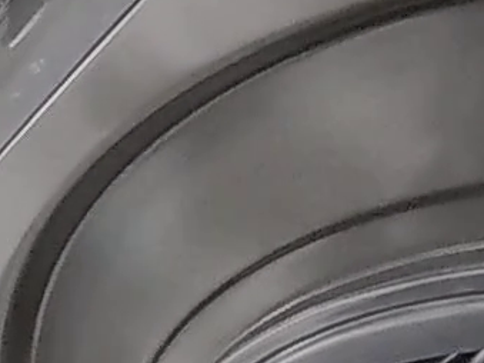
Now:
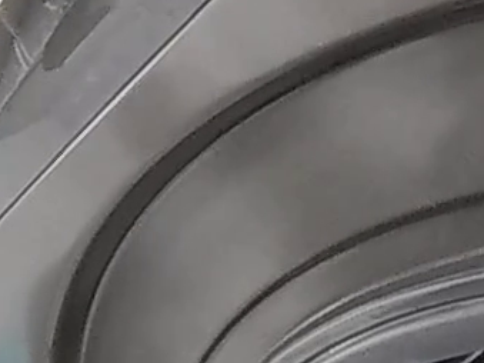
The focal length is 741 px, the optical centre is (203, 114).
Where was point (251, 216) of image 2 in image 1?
[204, 210]
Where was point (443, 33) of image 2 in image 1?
[402, 21]
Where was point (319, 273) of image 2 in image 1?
[273, 271]
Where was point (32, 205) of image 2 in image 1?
out of view
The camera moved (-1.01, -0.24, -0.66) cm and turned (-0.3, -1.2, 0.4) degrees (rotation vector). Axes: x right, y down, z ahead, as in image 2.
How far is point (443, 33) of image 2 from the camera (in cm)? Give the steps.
In image 1: (402, 21)
Lens distortion: too large to triangulate
Estimated depth ≈ 15.8 cm
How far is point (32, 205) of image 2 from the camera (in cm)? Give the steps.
In image 1: out of view, so can't triangulate
Estimated depth ≈ 23.7 cm
